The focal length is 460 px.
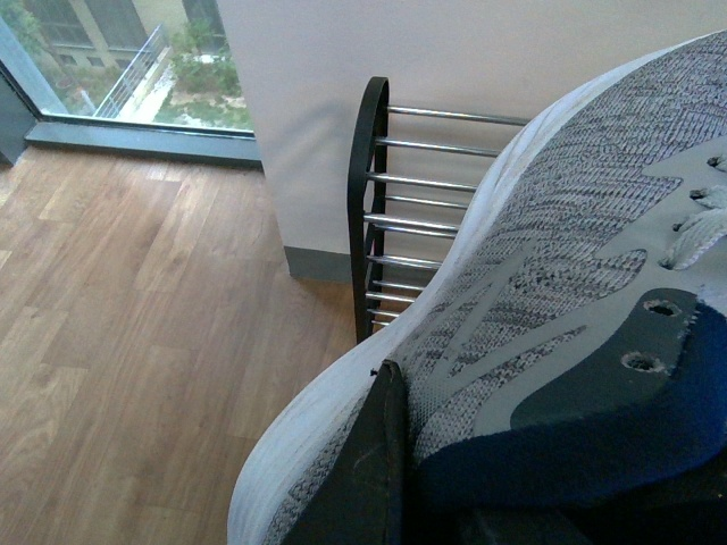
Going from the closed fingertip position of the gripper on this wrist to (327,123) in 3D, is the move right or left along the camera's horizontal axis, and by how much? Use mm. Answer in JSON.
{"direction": "left", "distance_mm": 54}

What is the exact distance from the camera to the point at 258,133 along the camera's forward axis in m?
0.623

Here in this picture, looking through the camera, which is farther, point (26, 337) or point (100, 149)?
point (100, 149)

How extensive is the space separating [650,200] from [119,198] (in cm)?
127.0

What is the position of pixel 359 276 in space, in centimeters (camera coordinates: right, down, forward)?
(-0.3, -0.2, 43.7)

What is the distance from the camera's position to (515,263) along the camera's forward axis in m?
0.100

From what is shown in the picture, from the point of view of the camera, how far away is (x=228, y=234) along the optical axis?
3.553 feet

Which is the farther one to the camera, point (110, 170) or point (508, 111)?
point (110, 170)

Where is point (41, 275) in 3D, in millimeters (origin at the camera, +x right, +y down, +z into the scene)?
(-731, -7, 1021)

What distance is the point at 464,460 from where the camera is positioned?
0.067m

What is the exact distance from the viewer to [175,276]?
1016mm

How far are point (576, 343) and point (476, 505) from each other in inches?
1.19

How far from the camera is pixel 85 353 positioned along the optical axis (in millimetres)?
912

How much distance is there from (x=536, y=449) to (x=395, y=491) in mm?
20

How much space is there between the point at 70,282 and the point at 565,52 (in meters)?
1.052

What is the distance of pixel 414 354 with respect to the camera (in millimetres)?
96

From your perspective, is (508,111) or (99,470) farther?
(99,470)

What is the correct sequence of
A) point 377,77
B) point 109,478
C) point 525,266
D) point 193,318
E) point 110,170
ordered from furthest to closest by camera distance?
point 110,170
point 193,318
point 109,478
point 377,77
point 525,266

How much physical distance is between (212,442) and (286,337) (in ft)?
0.780

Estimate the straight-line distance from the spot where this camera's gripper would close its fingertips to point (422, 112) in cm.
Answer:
42.2

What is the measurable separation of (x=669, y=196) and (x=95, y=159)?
1420 mm

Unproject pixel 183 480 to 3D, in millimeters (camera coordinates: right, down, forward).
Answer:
(-310, 349, 776)

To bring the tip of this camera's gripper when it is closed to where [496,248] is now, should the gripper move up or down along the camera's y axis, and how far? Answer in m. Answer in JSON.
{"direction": "up", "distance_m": 0.029}

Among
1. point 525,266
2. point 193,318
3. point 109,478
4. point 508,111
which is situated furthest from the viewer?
point 193,318

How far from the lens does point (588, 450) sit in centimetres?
5.9

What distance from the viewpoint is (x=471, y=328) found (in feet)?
0.292

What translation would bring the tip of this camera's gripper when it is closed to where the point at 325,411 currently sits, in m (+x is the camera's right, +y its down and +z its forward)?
(-0.019, 0.015, 0.021)
